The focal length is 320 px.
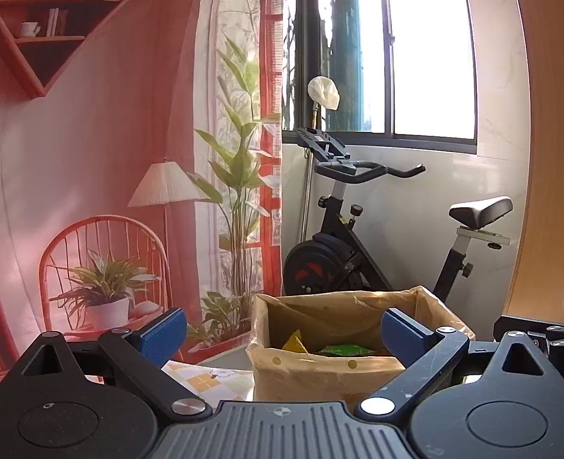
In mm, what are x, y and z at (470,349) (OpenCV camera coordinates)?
(60, 37, 84)

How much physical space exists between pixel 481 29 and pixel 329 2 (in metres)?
1.055

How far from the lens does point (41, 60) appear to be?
0.539 m

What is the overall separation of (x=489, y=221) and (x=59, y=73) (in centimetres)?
126.8

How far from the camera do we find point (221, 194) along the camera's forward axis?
1.035 metres

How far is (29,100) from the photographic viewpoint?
549mm

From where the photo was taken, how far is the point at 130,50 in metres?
0.706

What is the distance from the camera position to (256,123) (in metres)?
1.084

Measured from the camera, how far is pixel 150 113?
79.9cm

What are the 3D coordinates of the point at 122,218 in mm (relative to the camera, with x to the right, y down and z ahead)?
(-434, -30, 803)

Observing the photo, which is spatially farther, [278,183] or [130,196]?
[278,183]

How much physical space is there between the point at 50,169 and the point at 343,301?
73.3cm

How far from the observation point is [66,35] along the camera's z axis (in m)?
0.564

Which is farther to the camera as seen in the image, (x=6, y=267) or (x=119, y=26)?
(x=119, y=26)

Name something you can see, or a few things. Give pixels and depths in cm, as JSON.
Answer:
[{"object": "table", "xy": [207, 380], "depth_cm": 61.4}, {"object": "bag-lined box", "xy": [323, 375], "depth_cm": 34.3}, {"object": "yellow packet", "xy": [295, 340], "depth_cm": 47.0}]

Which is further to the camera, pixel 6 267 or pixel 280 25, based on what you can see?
pixel 280 25

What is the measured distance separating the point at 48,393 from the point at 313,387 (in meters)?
0.344

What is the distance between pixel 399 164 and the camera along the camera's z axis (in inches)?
54.45
